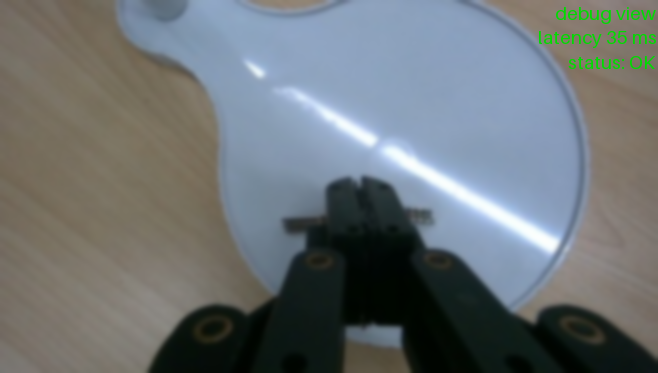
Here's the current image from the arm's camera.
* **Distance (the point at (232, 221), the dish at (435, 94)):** 11.6 cm
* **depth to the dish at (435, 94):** 16.1 cm
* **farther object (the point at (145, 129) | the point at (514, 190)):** the point at (145, 129)
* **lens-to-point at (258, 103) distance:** 17.0 cm
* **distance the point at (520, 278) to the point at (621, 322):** 5.3 cm
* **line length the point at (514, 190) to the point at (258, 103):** 12.8 cm
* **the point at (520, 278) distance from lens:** 14.8 cm
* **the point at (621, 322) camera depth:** 15.2 cm
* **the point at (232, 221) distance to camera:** 16.4 cm
